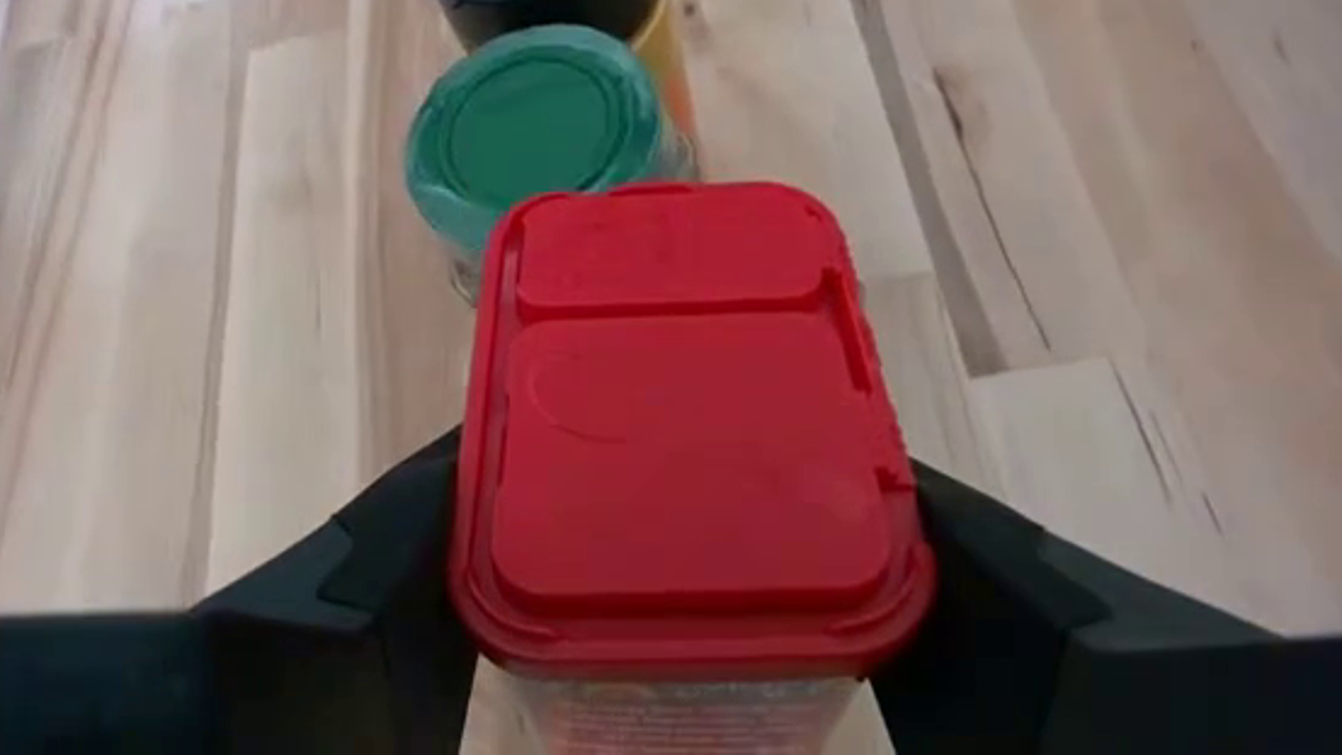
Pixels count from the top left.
Tell me how wide the lid @ (x=687, y=532) is. No need to be exact. 4 cm
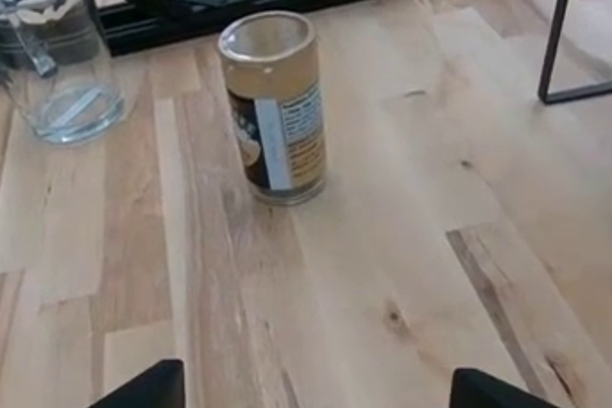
Tell me how wide the tan-lidded jar @ (x=267, y=45) is. No need to be exact. 6 cm
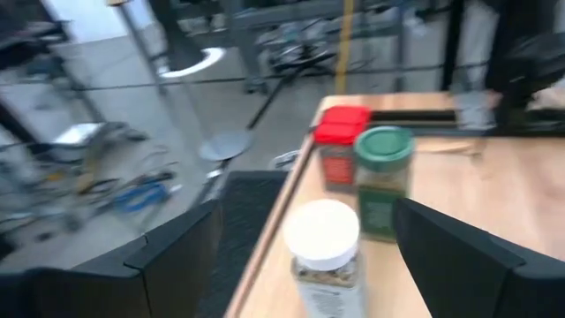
Tell me how wide the green-lidded jar @ (x=385, y=142) is. No need to be exact. 4 cm
